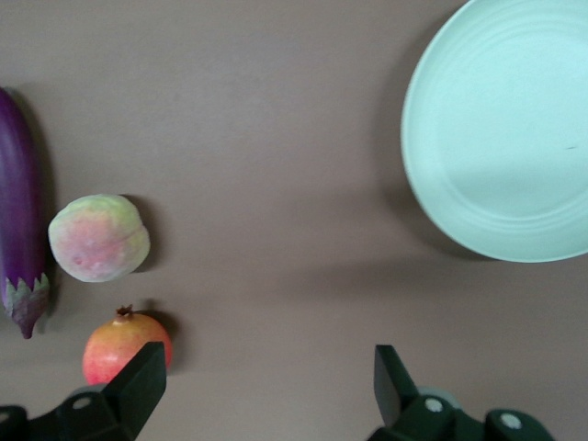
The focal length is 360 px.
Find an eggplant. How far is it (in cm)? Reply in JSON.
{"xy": [21, 203], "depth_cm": 32.0}
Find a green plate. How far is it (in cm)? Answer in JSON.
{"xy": [514, 138], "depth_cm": 30.1}
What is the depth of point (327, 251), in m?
0.341
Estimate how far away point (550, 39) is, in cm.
28.3
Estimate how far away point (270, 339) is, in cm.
36.7
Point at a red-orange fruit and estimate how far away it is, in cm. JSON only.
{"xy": [110, 347], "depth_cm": 31.2}
